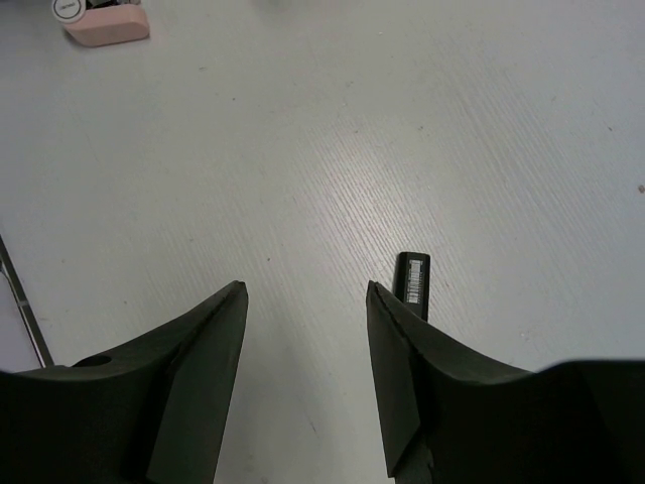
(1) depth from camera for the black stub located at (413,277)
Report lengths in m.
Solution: Its depth is about 0.298 meters.
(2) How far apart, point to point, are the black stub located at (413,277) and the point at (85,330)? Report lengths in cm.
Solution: It's about 25.6 centimeters.
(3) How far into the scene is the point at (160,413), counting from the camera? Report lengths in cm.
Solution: 7.1 centimeters, roughly.
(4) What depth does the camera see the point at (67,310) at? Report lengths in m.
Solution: I'd say 0.304 meters.
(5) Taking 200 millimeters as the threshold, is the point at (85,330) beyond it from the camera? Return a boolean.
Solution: True
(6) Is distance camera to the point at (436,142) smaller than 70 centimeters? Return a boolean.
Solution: True
